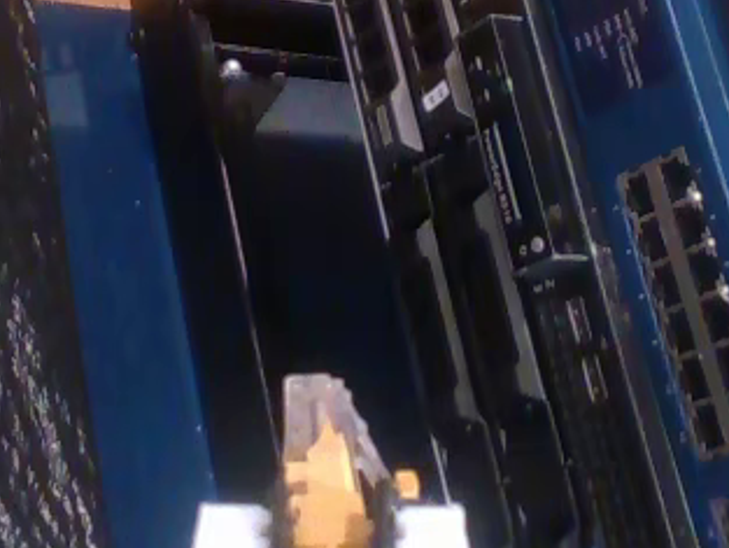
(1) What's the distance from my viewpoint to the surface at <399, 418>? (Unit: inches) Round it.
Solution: 25 inches
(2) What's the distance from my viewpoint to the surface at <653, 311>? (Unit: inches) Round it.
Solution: 17 inches
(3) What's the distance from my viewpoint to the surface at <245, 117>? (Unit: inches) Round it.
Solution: 25 inches
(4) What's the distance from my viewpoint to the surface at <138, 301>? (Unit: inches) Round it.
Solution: 23 inches
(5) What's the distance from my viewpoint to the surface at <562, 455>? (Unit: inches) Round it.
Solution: 17 inches
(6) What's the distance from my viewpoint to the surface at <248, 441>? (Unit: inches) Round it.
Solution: 23 inches
